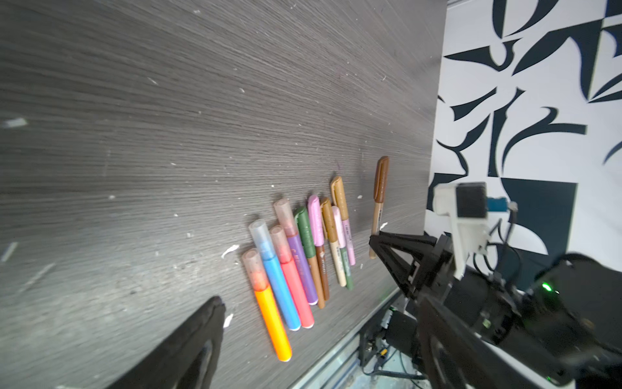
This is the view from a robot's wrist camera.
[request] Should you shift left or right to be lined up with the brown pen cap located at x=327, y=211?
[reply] right
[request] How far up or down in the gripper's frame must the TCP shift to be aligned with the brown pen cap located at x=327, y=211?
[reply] down by 2.3 in
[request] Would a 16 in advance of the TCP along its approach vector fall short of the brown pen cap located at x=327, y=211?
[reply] no
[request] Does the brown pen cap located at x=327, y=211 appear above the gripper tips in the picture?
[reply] yes
